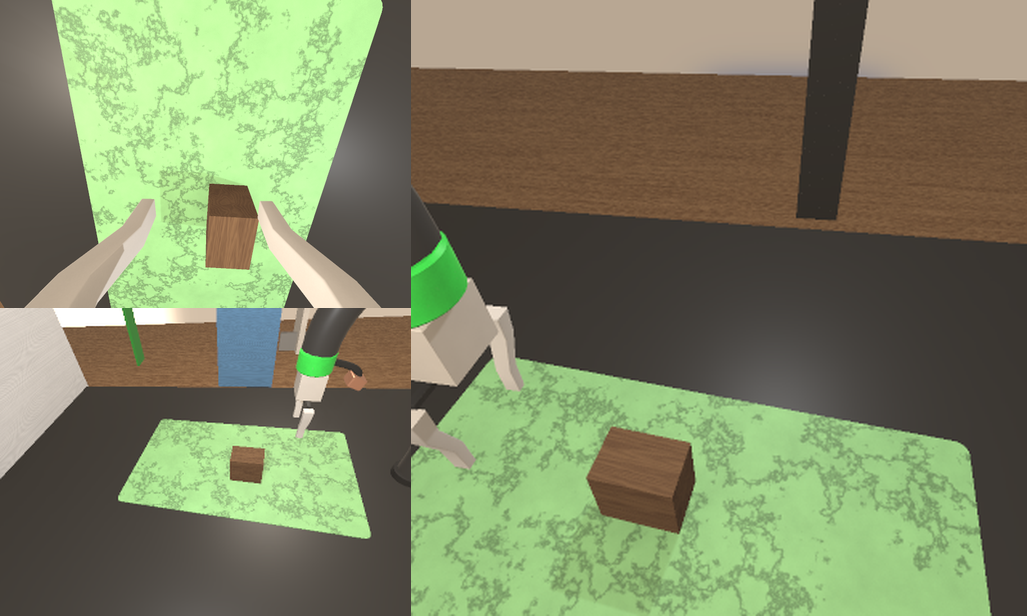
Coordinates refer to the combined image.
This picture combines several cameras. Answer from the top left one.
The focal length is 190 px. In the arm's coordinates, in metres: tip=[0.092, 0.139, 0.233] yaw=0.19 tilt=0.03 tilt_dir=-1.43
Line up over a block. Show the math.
Block: at (230, 227)
Where the gripper would land: (208, 141)
Offset right in the image ~ 0.030 m
Offset up in the image ~ -0.091 m
Image right, in the arm's axes = (cos(yaw), sin(yaw)) = (cos(0.19), sin(0.19)) = (0.982, 0.189)
Image up, in the arm's axes = (-sin(yaw), cos(yaw)) = (-0.189, 0.982)
Move = offset right * image right + offset up * image up = 0.030 * (0.982, 0.189) + (-0.091) * (-0.189, 0.982) = (0.047, -0.084) m
New position = tip + move = (0.092, 0.139) + (0.047, -0.084) = (0.139, 0.055) m
Distance to move = sqrt(0.047**2 + (-0.084)**2) = 0.096 m
Lined up to begin with (within 0.02 m)? 0.096 >= 0.02, so no
